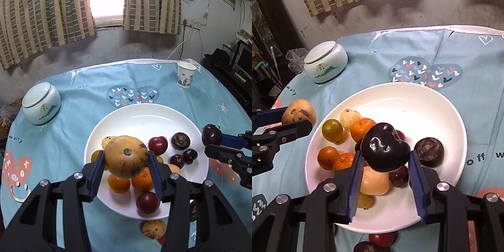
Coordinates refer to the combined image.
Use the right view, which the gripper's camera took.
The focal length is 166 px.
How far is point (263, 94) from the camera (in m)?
1.904
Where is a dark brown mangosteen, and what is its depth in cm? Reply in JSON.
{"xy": [429, 152], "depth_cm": 20.2}
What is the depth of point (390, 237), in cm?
15.7
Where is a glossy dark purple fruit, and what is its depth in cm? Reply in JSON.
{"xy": [384, 151], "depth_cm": 10.9}
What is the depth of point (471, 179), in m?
0.187
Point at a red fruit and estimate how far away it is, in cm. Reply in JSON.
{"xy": [382, 239], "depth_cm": 15.3}
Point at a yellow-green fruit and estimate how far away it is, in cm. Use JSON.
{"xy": [332, 130], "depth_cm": 27.4}
